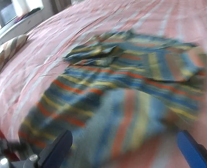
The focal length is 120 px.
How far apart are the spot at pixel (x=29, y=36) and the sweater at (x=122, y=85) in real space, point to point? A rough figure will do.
approx. 86 cm
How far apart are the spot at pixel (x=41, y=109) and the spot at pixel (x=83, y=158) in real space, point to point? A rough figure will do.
approx. 15 cm
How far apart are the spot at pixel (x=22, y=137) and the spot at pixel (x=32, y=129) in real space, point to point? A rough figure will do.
approx. 3 cm
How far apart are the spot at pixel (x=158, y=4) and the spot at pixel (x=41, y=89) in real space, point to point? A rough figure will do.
approx. 101 cm
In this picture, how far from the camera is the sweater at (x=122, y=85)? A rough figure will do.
approx. 27 cm
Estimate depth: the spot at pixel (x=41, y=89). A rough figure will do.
approx. 33 cm
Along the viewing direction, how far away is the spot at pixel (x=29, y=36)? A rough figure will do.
approx. 76 cm
